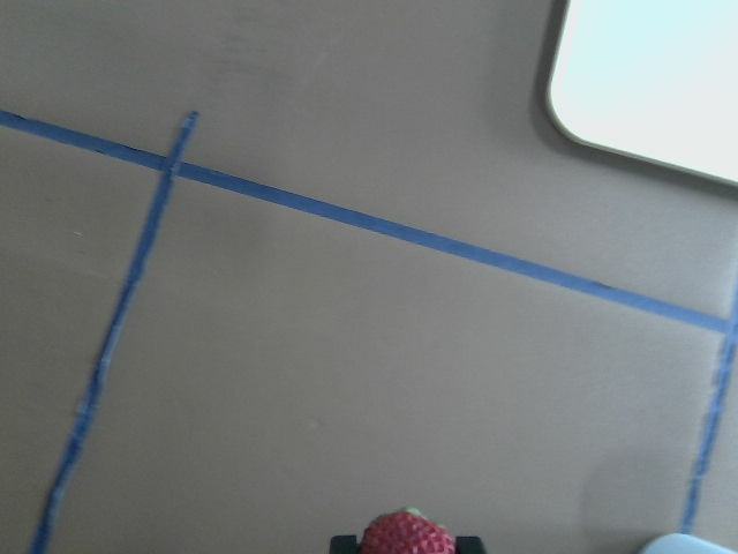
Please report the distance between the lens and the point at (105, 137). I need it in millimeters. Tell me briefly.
350 millimetres.

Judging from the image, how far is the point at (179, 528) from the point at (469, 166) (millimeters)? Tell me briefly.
Best guess: 301 millimetres.

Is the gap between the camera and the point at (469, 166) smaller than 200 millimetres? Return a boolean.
False

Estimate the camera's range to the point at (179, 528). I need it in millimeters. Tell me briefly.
335 millimetres from the camera.

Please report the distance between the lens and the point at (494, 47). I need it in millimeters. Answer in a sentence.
I'd estimate 377 millimetres.

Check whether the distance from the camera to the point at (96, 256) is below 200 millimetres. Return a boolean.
False

